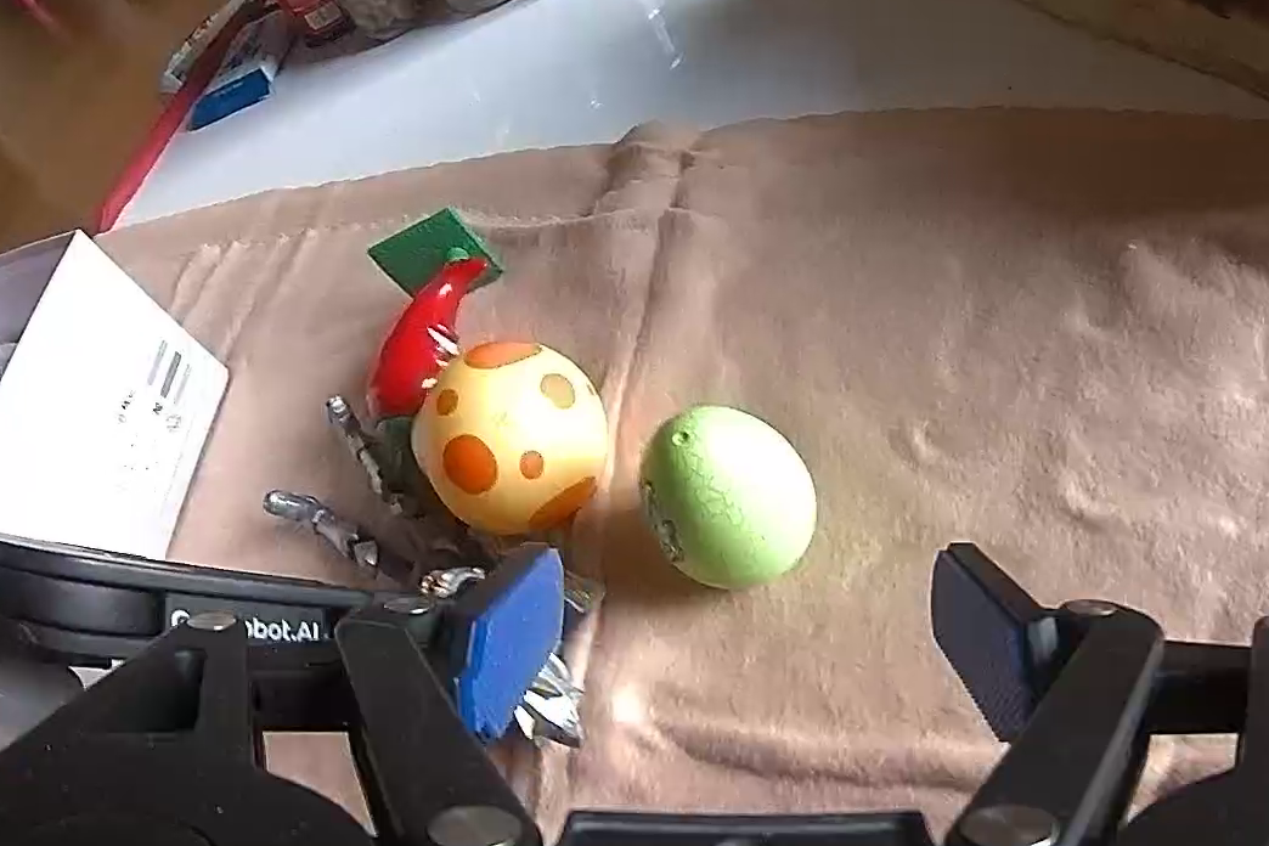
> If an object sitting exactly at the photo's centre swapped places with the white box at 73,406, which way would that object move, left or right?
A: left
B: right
A
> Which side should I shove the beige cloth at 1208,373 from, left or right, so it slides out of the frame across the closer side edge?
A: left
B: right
A
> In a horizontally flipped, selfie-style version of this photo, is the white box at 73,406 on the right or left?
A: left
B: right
B
